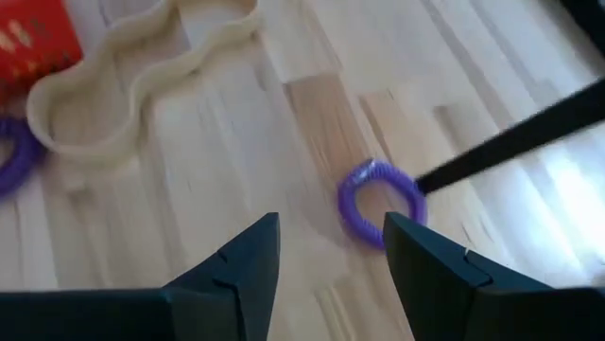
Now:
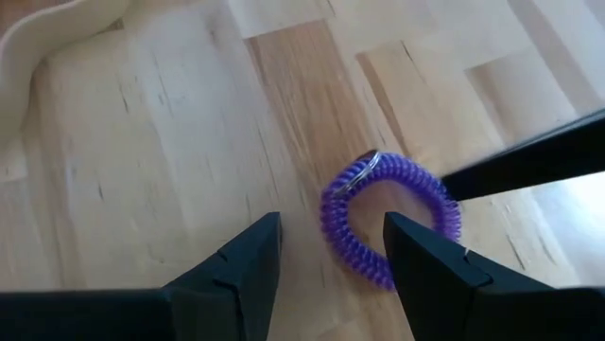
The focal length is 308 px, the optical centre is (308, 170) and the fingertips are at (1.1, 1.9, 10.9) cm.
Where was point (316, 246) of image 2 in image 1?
[332, 223]
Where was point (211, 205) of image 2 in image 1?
[263, 195]
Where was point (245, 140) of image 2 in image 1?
[284, 152]
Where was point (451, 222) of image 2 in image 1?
[422, 210]
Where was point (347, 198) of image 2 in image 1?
[354, 190]
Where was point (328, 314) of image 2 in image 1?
[340, 269]
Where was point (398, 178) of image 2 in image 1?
[387, 179]
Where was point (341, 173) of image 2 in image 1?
[350, 173]
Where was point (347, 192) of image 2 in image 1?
[354, 186]
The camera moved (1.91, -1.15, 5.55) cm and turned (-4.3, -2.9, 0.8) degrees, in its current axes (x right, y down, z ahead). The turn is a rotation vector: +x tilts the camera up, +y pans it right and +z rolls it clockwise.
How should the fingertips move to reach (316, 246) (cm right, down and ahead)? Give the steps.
In image 1: (332, 223)
Lens distortion: small
Corrected for the turn = (332, 223) rotated by (4.3, 2.9, -0.8) degrees = (348, 199)
Parallax in y = 199 - 246 = -47 px
Pixels from centre = 199 - 170 = 29 px
Depth = (focal length · move down - pixels from centre · move ahead) / parallax = (308 · (-1.15) - 29 · 5.55) / (-47) = (-354.2 - 160.95) / (-47) = -515.15 / (-47) = 11.0 cm
Right of the camera = (x - centre x) · depth / focal length = (316 - 308) · 11.0 / 308 = 0.3 cm
Down from the camera = (y - centre y) · depth / focal length = (246 - 170) · 11.0 / 308 = 2.7 cm
From the fingertips = (right, down, depth) - fingertips = (0.3, 2.7, 11.0) - (1.1, 1.9, 10.9) = (-0.8, 0.8, 0.1) cm
Would closing now pinch that exact spot? yes
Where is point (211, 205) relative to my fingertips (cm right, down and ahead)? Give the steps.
In image 1: (263, 195)
Lens distortion: small
Corrected for the turn = (263, 195) rotated by (4.3, 2.9, -0.8) degrees = (279, 172)
Parallax in x = 279 - 211 = 68 px
Pixels from centre = 279 - 308 = -29 px
Depth = (focal length · move right - pixels from centre · move ahead) / parallax = (308 · 1.91 - (-29) · 5.55) / 68 = (588.28 - (-160.95)) / 68 = 749.23 / 68 = 11.0 cm
Right of the camera = (x - centre x) · depth / focal length = (211 - 308) · 11.0 / 308 = -3.5 cm
Down from the camera = (y - centre y) · depth / focal length = (205 - 170) · 11.0 / 308 = 1.2 cm
From the fingertips = (right, down, depth) - fingertips = (-3.5, 1.2, 11.0) - (1.1, 1.9, 10.9) = (-4.6, -0.7, 0.1) cm
Would closing now pinch that exact spot? maybe
